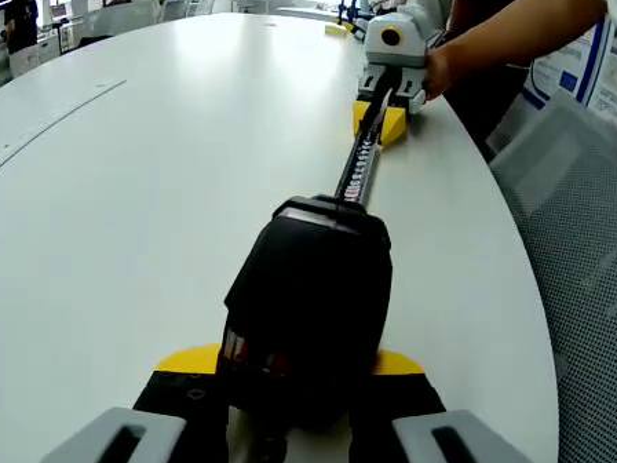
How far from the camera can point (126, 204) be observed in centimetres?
18.8

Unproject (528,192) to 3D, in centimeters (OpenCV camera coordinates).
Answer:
(25.9, -4.3, 27.0)

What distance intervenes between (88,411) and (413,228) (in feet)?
0.804

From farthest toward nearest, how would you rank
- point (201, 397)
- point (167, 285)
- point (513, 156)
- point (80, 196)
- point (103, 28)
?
point (103, 28) > point (513, 156) > point (80, 196) > point (167, 285) > point (201, 397)

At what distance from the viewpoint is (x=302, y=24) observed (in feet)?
3.738

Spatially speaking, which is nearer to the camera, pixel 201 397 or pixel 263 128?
pixel 201 397

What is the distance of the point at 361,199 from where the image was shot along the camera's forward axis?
21.8cm

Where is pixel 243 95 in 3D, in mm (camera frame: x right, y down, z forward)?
(-88, -182, 356)

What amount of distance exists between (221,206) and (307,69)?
421 millimetres

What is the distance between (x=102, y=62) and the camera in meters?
0.475

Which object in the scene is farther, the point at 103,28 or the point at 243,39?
the point at 103,28

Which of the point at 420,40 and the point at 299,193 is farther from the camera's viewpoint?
the point at 420,40

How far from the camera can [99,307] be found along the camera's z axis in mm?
130

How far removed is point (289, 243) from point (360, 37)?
1.087 metres

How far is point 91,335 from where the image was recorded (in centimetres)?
11.8

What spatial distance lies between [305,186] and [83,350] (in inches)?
7.73

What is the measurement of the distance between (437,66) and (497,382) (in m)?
0.372

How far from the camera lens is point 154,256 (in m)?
0.163

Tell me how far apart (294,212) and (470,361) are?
0.475 ft

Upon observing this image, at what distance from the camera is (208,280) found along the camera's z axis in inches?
6.25

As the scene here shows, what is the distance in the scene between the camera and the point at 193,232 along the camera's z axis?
181 millimetres

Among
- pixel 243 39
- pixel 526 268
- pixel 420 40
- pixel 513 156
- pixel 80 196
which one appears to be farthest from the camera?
pixel 243 39

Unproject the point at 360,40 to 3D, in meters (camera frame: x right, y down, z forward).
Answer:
(0.196, -0.706, 0.905)
